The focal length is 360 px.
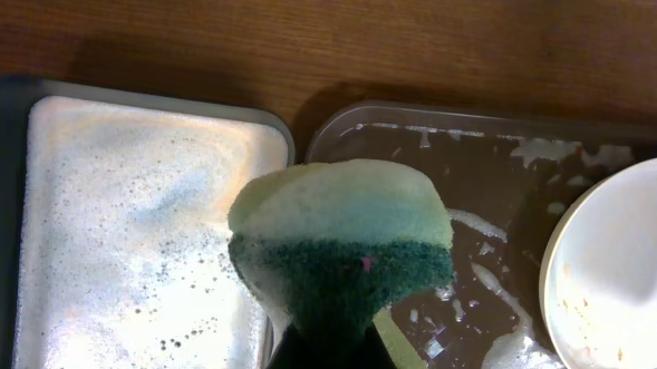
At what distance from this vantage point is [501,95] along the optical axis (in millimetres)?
262

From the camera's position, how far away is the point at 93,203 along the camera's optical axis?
0.252 m

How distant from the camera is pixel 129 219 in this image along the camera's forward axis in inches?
9.99

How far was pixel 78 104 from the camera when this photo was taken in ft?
0.804

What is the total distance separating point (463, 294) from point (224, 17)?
265 millimetres

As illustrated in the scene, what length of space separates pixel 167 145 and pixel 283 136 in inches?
3.15

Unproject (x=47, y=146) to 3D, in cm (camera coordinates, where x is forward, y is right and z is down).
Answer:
(24.7, -19.1, -2.6)

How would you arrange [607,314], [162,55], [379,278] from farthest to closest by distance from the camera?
[607,314] → [162,55] → [379,278]

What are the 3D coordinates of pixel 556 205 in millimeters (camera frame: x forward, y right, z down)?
(267, 171, 16)

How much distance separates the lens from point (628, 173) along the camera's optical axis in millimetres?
251

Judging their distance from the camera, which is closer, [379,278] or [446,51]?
[379,278]

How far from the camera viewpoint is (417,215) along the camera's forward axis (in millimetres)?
78

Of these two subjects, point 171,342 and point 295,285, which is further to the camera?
point 171,342

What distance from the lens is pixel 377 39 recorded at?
0.257m

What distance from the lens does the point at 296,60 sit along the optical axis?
0.255m

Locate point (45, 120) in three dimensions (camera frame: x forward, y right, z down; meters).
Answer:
(0.244, -0.190, -0.043)

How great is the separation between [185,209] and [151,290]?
6.4cm

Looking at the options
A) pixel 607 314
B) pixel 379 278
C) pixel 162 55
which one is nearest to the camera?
pixel 379 278

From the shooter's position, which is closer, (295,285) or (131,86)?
(295,285)

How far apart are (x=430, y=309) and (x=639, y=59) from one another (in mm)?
244

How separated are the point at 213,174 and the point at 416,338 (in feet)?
0.632

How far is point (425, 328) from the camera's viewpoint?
0.887 feet

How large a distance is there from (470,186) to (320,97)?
0.415 feet
